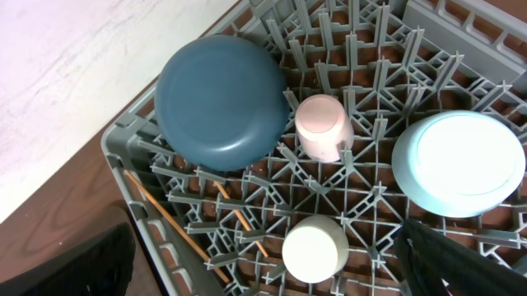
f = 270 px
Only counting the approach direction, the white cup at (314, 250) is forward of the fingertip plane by 133 millimetres.
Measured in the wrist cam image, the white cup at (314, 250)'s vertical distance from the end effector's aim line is 139 millimetres down.
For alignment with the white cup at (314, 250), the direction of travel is right.
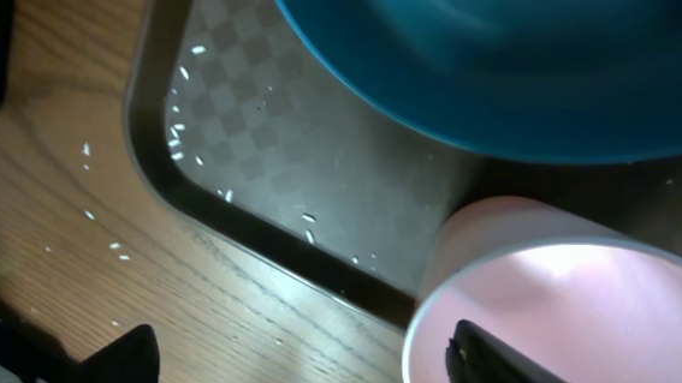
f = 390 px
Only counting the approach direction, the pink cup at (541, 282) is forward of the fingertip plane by 70 millimetres.
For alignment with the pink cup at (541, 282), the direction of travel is right.
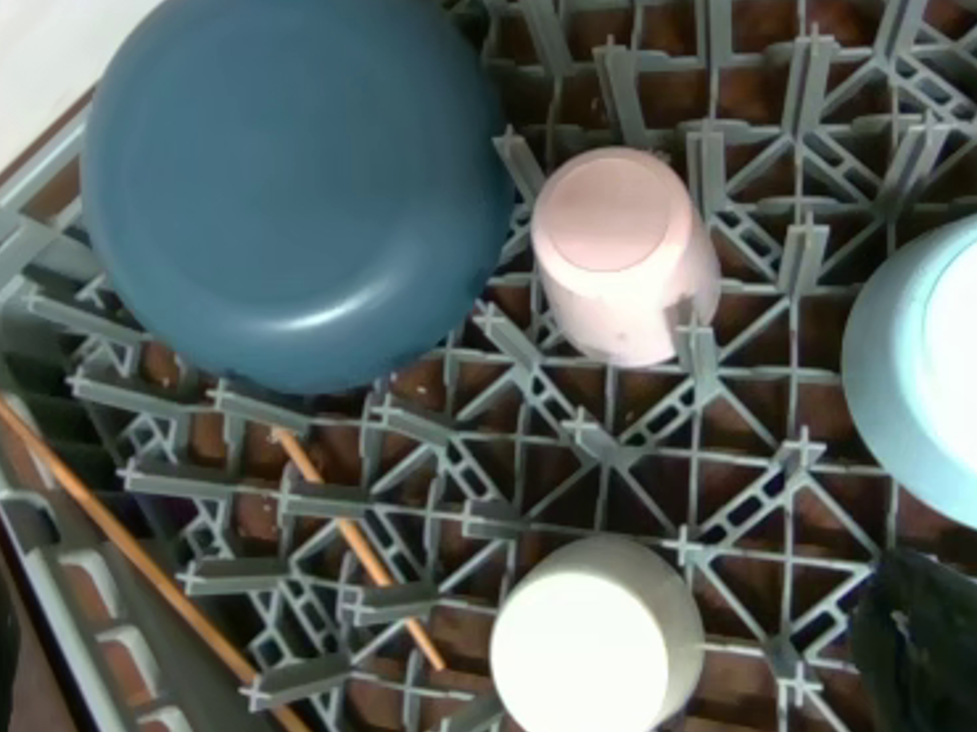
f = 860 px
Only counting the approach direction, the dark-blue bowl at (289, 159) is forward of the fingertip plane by 275 millimetres.
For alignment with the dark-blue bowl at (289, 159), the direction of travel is left.
